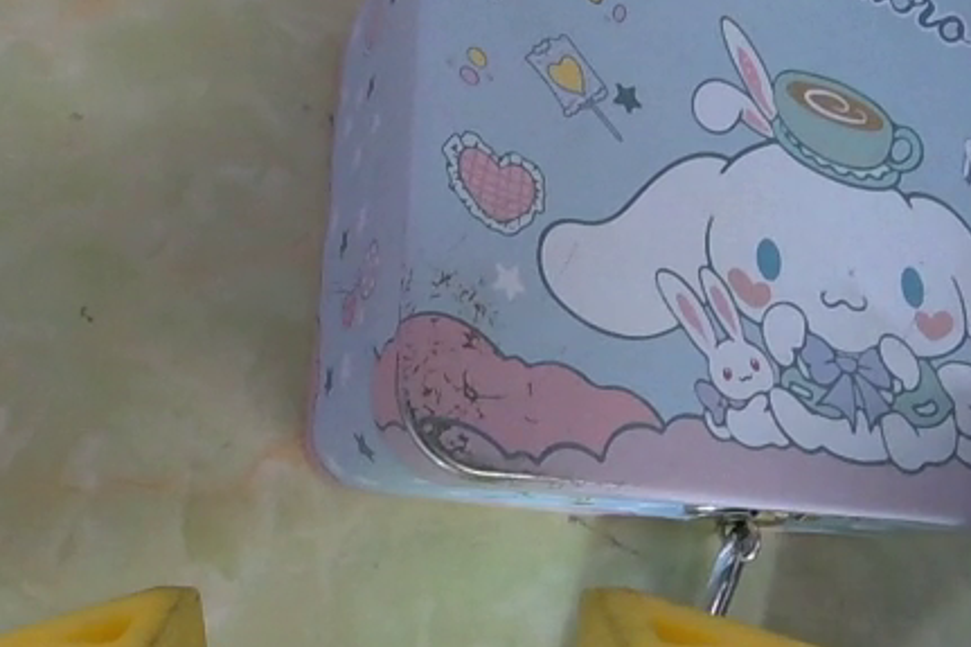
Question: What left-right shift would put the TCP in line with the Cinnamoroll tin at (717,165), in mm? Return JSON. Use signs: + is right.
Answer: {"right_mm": 62}

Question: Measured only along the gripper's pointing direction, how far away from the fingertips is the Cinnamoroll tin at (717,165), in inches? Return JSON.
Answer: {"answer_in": 3.6}

